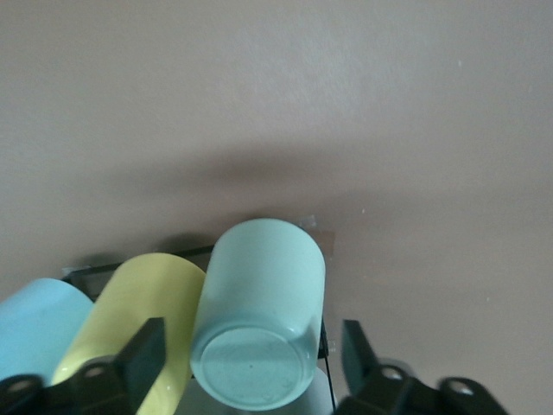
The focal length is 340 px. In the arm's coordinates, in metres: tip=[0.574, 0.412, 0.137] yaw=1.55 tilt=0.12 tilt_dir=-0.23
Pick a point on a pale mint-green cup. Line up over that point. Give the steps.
Pale mint-green cup: at (260, 309)
Spot straight below the gripper: (256, 330)
Gap right in the image ≈ 0.003 m
Gap up in the image ≈ 0.016 m
Image right, in the arm's axes = (cos(yaw), sin(yaw)) = (cos(1.55), sin(1.55)) = (0.021, 1.000)
Image up, in the arm's axes = (-sin(yaw), cos(yaw)) = (-1.000, 0.021)
Move = gap right · image right + gap up · image up = 0.003 · (0.021, 1.000) + 0.016 · (-1.000, 0.021) = (-0.016, 0.003) m
New position = tip + move = (0.574, 0.412) + (-0.016, 0.003) = (0.558, 0.415) m
Distance to move = √((-0.016)² + 0.003²) = 0.016 m
Already lined up (within 0.02 m)? 0.016 < 0.02, so yes
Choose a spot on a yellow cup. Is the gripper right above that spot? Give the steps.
Yellow cup: at (154, 284)
Spot straight below the gripper: (256, 330)
Gap right in the image ≈ -0.059 m
Gap up in the image ≈ 0.013 m
Image right, in the arm's axes = (cos(yaw), sin(yaw)) = (cos(1.55), sin(1.55)) = (0.021, 1.000)
Image up, in the arm's axes = (-sin(yaw), cos(yaw)) = (-1.000, 0.021)
Move = gap right · image right + gap up · image up = -0.059 · (0.021, 1.000) + 0.013 · (-1.000, 0.021) = (-0.014, -0.059) m
New position = tip + move = (0.574, 0.412) + (-0.014, -0.059) = (0.560, 0.353) m
Distance to move = √((-0.014)² + (-0.059)²) = 0.061 m
Lined up (within 0.02 m)? 0.061 ≥ 0.02, so no
